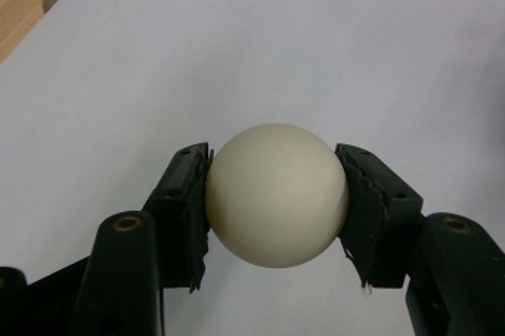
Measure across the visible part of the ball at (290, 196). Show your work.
Physical span ~ 4.0 cm
Edges: (205, 196), (347, 196)
Span in the image = 347 - 205 = 142 px
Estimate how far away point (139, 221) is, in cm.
7.1
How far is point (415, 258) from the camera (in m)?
0.07
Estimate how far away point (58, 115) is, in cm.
24.3
